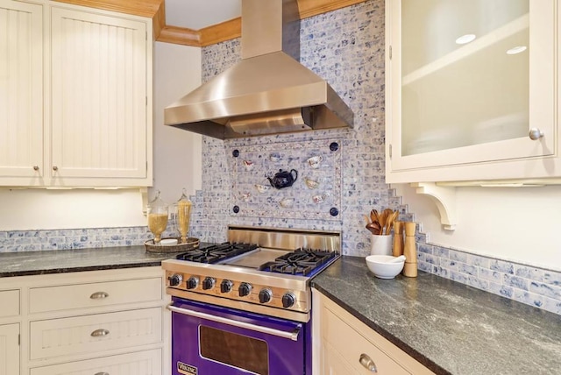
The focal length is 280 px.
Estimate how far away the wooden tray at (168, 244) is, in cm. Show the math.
Edges: (144, 246), (199, 242)
True size across the line of sight: about 37.2 cm
Size in the image = sqrt((199 - 144)^2 + (246 - 242)^2) = 55 px
Depth = focal length * true size / size in the image = 280 * 37.2 / 55 = 189.4 cm
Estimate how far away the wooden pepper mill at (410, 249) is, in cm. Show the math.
Edges: (410, 222), (410, 277)
True size across the line of sight: about 26.1 cm
Size in the image = 277 - 222 = 55 px
Depth = focal length * true size / size in the image = 280 * 26.1 / 55 = 132.9 cm
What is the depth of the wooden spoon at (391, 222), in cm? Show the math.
Edges: (397, 210), (386, 234)
True size across the line of sight: about 14.4 cm
Size in the image = sqrt((397 - 386)^2 + (234 - 210)^2) = 26 px
Depth = focal length * true size / size in the image = 280 * 14.4 / 26 = 155.1 cm
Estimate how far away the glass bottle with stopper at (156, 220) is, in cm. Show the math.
Edges: (158, 191), (158, 243)
True size across the line of sight: about 36.0 cm
Size in the image = 243 - 191 = 52 px
Depth = focal length * true size / size in the image = 280 * 36.0 / 52 = 193.8 cm
